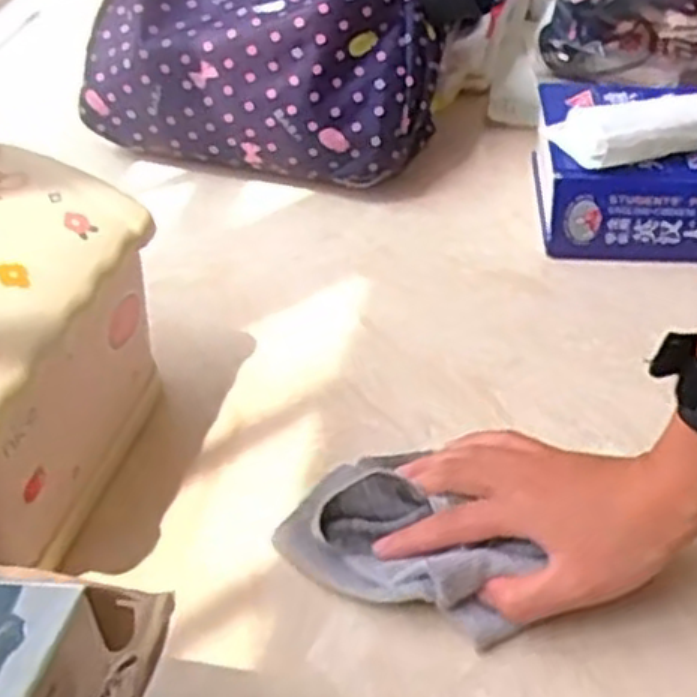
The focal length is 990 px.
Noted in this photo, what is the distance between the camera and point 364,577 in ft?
1.594

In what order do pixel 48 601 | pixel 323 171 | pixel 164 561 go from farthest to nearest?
pixel 323 171, pixel 164 561, pixel 48 601

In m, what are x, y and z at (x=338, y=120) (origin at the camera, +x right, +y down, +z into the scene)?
(-0.008, -0.168, 0.717)

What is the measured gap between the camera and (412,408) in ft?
1.945

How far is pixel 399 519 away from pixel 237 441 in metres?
0.119

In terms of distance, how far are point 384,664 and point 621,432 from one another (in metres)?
0.202

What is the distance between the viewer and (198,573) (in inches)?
20.05

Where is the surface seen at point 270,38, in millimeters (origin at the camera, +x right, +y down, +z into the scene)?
(-57, -225, 702)

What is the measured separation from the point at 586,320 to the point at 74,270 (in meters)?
0.331

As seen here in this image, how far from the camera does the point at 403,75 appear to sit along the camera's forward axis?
0.716 meters

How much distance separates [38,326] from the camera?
0.454m

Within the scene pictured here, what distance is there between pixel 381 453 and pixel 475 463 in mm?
75

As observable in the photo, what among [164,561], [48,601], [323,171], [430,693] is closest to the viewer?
[48,601]

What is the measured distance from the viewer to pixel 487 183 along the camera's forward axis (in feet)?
2.521

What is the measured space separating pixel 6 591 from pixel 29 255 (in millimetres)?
232

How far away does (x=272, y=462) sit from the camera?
22.07 inches

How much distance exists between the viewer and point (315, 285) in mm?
682

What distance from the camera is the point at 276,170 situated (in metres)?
0.759

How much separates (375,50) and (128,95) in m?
0.191

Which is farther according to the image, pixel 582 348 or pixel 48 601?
pixel 582 348

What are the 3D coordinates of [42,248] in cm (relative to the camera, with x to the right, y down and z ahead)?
(-14.5, -4.9, 48.1)

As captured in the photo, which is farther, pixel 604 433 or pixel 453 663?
pixel 604 433

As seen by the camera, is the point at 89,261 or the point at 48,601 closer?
the point at 48,601
